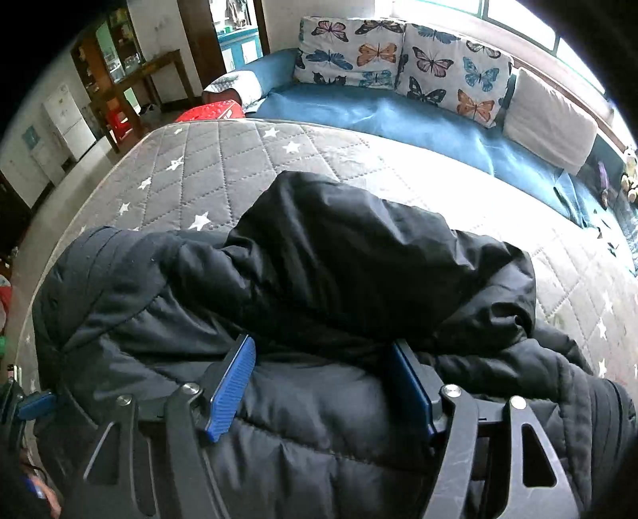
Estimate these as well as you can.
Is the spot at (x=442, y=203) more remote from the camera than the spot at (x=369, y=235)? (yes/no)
yes
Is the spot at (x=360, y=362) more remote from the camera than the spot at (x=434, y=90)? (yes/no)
no
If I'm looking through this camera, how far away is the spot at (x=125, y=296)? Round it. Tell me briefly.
Somewhere near 11 centimetres.
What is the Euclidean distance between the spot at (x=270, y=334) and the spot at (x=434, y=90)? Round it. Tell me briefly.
Roughly 126 centimetres in a straight line.
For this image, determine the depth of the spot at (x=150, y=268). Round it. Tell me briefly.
Estimated at 12 centimetres.
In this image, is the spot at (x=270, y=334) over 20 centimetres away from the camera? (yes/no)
no
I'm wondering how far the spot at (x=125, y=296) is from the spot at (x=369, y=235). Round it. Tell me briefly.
Roughly 14 centimetres.
